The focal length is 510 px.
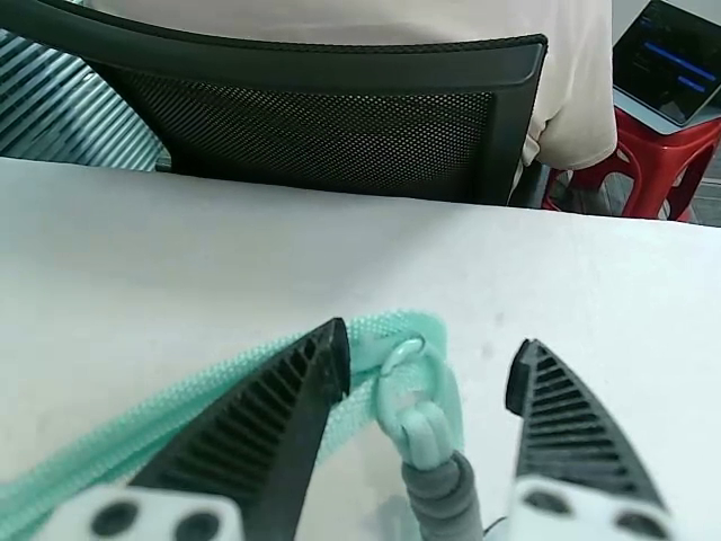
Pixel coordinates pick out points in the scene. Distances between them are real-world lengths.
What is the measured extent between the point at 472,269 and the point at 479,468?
110mm

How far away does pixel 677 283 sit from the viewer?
0.968 feet

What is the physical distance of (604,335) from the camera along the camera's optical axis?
0.928ft

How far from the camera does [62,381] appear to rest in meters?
0.279

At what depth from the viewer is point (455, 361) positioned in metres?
0.279

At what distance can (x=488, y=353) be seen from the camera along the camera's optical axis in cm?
28.0

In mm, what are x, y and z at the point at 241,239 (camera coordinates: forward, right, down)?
(319, -70, -14)

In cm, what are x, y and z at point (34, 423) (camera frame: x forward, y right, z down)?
(26.8, -16.7, 8.4)

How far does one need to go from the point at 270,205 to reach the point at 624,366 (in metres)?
0.226

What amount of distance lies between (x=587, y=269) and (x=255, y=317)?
0.196 meters

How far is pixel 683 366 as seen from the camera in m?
0.273

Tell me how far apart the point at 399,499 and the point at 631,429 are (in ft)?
0.402

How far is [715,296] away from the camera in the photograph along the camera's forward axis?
0.952ft

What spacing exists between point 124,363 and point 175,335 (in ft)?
0.099

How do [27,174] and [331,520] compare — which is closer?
[331,520]

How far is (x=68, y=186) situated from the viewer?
1.117ft

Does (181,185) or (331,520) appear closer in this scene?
(331,520)

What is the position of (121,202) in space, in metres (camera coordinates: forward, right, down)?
(0.333, -0.151, -0.039)

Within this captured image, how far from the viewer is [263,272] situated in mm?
308

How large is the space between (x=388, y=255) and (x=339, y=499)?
137 mm
